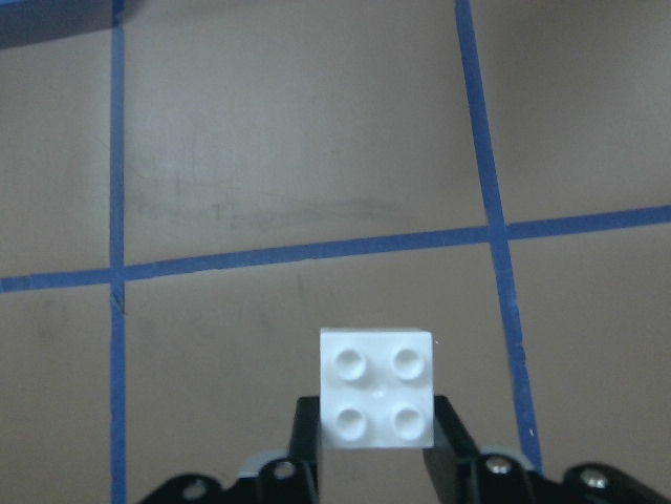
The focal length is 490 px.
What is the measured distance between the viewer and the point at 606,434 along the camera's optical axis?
255mm

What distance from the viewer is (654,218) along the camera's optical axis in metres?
0.270

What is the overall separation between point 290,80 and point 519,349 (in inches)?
8.55

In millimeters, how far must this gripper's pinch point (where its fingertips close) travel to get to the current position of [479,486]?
58

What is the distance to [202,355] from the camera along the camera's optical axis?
0.970ft

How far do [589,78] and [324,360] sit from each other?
0.834ft

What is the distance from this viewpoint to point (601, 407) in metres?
0.258

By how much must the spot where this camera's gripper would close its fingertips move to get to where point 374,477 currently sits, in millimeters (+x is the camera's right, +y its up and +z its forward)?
(9, -67, 109)

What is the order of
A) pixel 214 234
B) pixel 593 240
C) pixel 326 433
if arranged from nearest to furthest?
pixel 326 433 → pixel 593 240 → pixel 214 234

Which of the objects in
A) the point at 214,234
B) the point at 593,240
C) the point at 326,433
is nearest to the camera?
the point at 326,433

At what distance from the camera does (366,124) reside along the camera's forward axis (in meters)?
0.306

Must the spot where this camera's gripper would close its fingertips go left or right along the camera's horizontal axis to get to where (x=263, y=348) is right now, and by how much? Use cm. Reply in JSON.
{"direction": "left", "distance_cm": 5.6}

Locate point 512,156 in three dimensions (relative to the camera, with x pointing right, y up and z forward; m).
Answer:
(0.103, 0.056, 0.288)

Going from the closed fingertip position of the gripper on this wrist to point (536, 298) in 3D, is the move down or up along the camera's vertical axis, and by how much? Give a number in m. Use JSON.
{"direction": "up", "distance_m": 0.032}

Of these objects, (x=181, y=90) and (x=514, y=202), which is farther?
(x=181, y=90)

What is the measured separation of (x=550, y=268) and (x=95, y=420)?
285 mm

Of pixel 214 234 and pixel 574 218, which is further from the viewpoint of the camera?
pixel 214 234

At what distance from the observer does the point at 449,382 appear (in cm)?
27.2

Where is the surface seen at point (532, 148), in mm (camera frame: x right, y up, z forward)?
(115, 61, 287)

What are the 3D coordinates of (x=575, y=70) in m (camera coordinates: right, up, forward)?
(0.142, 0.109, 0.292)

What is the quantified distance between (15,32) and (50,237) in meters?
0.166

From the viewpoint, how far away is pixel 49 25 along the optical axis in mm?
357

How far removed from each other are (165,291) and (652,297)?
0.926 ft

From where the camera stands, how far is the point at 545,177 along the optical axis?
11.16 inches

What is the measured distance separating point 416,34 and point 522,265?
16.0 centimetres

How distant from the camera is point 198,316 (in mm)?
300
